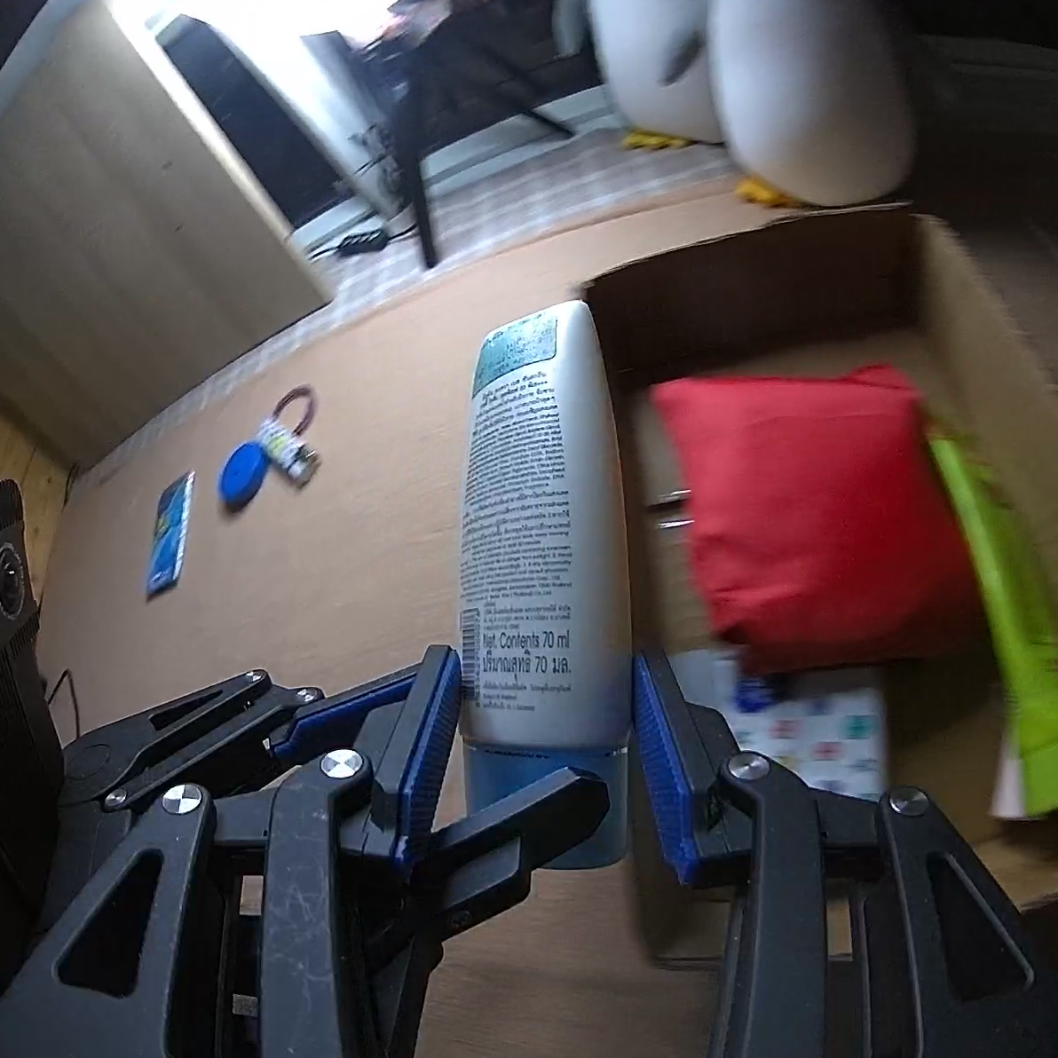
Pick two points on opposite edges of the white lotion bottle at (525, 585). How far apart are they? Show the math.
True size ≈ 4.0 cm
Opposite edges: (459, 587), (627, 583)
Apparent size = √((627 - 459)² + (587 - 583)²) = 168 px
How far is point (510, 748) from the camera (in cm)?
10.8
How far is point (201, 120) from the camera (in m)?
0.297
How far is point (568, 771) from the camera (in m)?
0.091
